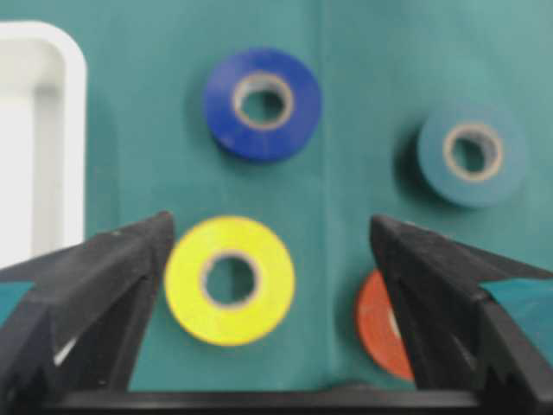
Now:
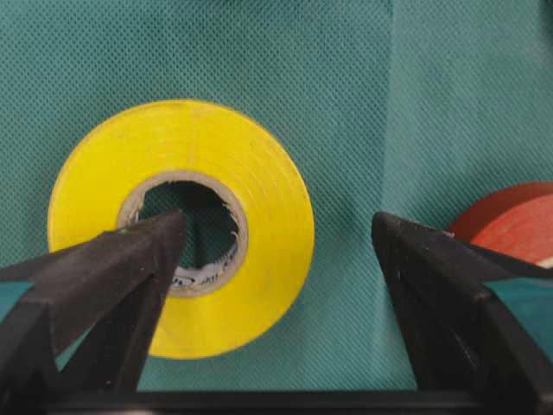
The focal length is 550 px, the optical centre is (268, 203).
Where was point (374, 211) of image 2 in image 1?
[324, 278]
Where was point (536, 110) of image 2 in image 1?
hidden
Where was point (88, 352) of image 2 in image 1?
on the gripper
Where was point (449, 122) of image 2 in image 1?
[357, 233]
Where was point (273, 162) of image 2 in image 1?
[273, 247]
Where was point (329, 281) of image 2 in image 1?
[304, 316]
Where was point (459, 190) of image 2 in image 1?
[366, 266]
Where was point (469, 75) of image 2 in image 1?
[364, 211]
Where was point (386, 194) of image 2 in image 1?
[330, 269]
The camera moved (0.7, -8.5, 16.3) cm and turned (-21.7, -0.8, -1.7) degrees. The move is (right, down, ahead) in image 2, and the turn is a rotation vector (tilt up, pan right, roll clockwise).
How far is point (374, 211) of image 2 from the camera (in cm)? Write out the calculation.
Match in image 1: (324, 278)
Lens distortion: small
With the camera's turn undone = (324, 278) rotated by (21.7, 0.8, 1.7) degrees = (334, 68)
Parallax in y = 68 - 211 = -143 px
Pixels from centre = 68 - 203 = -135 px
Depth = (focal length * move down - pixels from centre * move ahead) / parallax = (550 * (-8.5) - (-135) * 16.3) / (-143) = (-4675 - (-2200.5)) / (-143) = -2474.5 / (-143) = 17.3 cm
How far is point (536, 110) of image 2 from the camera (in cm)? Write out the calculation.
Match in image 1: hidden, so can't triangulate
Estimated depth: about 17.1 cm
